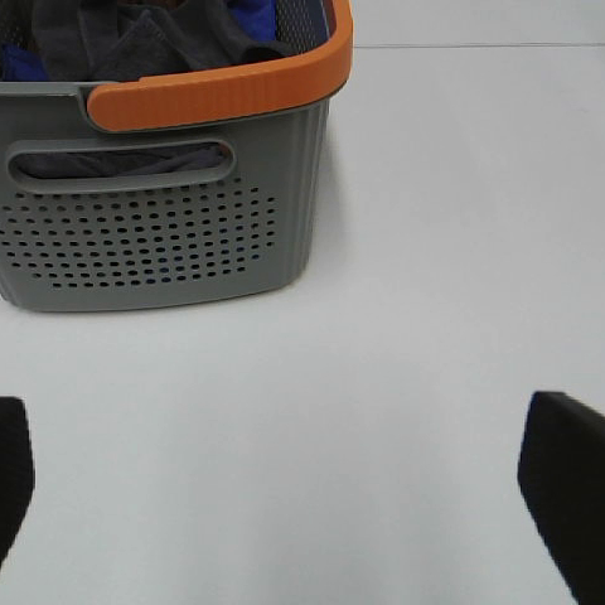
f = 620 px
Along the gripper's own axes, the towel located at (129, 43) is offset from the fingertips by 102mm to the left, 68mm up and 388mm forward.
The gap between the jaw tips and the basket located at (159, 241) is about 284mm.
